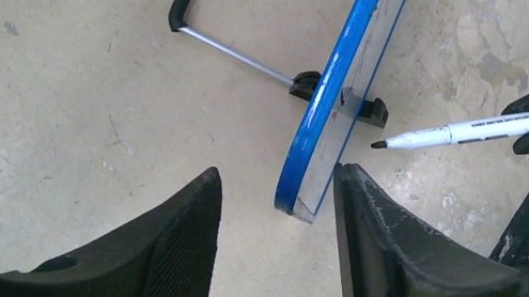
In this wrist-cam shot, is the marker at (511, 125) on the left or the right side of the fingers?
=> Right
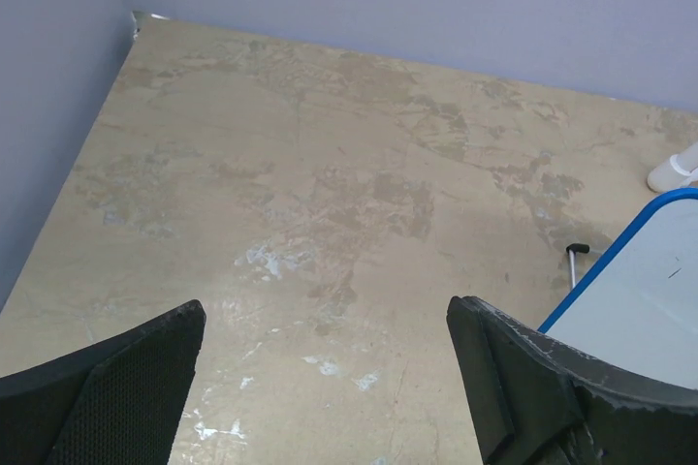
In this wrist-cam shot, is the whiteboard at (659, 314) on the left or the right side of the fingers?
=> Right
